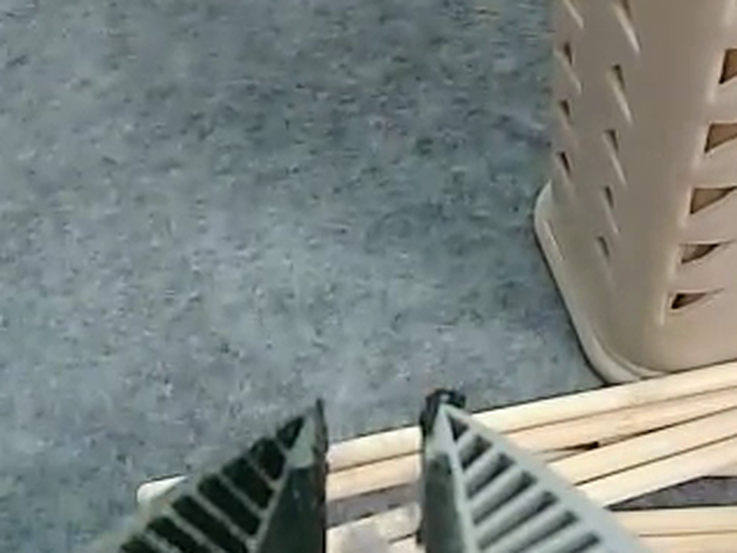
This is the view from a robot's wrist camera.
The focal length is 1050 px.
Of the point at (284,521) and the point at (170,108), the lower depth value goes to the point at (284,521).
Seen from the camera, the point at (724,305) lies at a depth of 21.1 centimetres.
The point at (233,296) lies at a distance from the point at (284,521) of about 14.6 centimetres.
The distance between the camera and the point at (466,286) comes out to 25.8 centimetres.
Seen from the camera, the point at (233,296) lies at a depth of 26.3 centimetres.
Going straight from the point at (129,36) to the point at (170,108) covers 3.9 centimetres.
